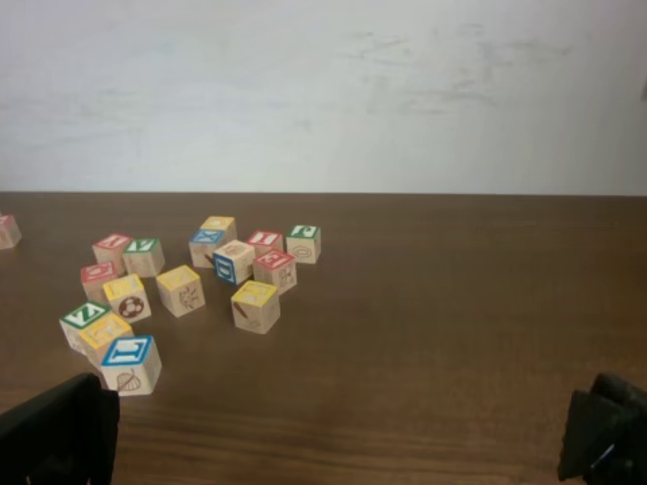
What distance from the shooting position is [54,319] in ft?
1.30

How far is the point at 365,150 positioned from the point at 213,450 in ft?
1.42

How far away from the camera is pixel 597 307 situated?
0.39m

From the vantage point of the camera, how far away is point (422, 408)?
0.30 meters

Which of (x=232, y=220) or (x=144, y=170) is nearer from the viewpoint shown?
(x=232, y=220)

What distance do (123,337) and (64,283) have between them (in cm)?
17.4

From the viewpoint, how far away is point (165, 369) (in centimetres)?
33.8

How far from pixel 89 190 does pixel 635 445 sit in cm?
73.7

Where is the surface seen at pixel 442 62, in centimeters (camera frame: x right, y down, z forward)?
(14.6, -22.0, 53.4)

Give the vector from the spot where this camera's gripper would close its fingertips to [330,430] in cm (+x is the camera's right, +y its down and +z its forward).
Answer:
(0.6, 8.9, 19.2)

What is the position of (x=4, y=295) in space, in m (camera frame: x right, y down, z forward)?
(-0.321, 0.054, 0.433)

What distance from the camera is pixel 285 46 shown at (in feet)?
1.78

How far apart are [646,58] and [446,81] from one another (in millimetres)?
229

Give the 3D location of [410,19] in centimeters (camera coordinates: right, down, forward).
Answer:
(10.3, -26.4, 51.5)

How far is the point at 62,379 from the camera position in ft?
1.09

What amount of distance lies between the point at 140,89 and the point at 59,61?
0.367 ft

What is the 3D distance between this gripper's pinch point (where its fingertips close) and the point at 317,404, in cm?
22.4

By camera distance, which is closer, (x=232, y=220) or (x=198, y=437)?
(x=198, y=437)

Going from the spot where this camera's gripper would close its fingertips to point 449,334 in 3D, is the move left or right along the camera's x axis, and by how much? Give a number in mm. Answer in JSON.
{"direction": "right", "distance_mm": 105}

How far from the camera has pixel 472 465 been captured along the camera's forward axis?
0.26 metres

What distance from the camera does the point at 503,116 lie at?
0.56 m

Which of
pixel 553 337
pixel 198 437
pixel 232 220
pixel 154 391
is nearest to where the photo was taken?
pixel 198 437

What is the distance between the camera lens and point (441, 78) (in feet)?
1.78

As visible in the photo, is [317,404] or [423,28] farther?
[423,28]

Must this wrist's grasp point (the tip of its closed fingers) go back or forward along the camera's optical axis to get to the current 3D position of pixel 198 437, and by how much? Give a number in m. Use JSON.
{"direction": "forward", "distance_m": 0.190}

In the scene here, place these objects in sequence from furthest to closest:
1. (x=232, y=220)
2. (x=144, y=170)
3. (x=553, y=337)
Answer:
(x=144, y=170), (x=232, y=220), (x=553, y=337)

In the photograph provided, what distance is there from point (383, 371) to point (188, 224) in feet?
1.12
